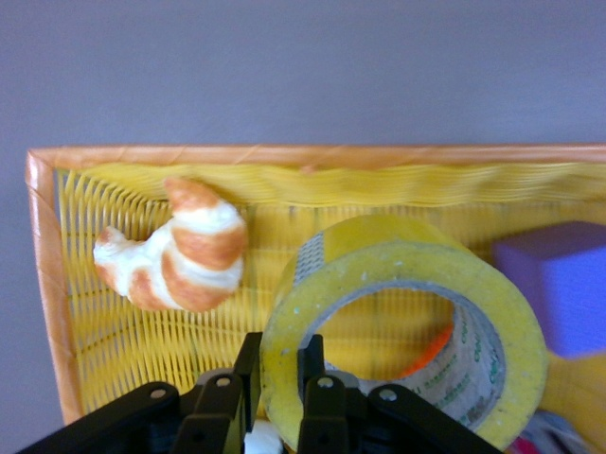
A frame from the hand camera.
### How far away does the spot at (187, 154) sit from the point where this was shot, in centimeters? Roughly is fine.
Looks like 21 cm.

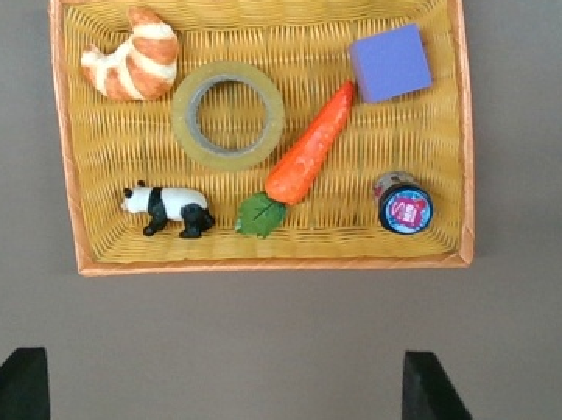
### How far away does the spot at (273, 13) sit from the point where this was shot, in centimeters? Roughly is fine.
Looks like 60 cm.

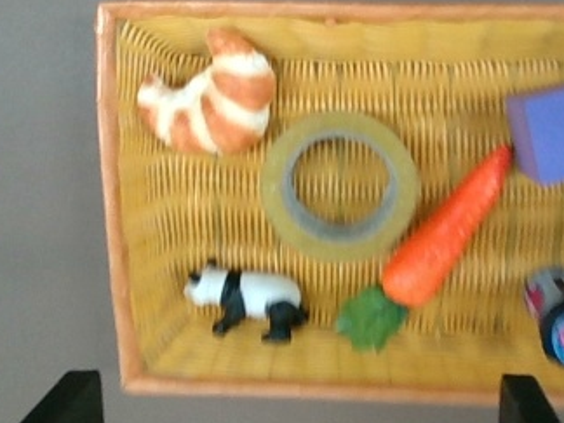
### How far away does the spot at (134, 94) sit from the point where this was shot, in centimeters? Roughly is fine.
Looks like 50 cm.

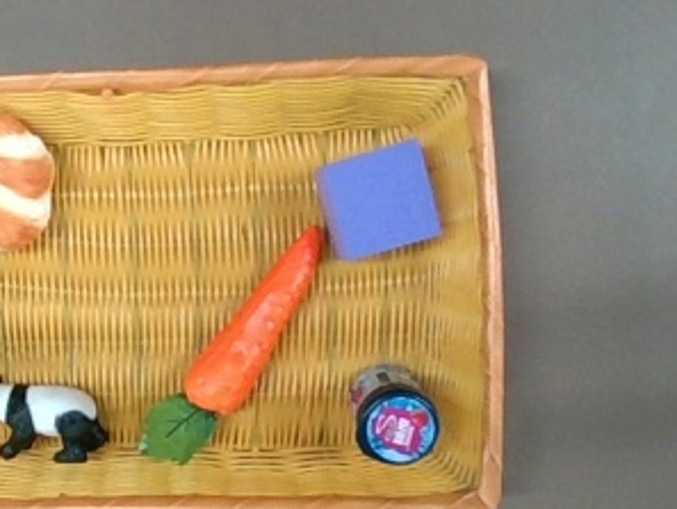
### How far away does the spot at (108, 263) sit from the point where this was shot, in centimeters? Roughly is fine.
Looks like 61 cm.

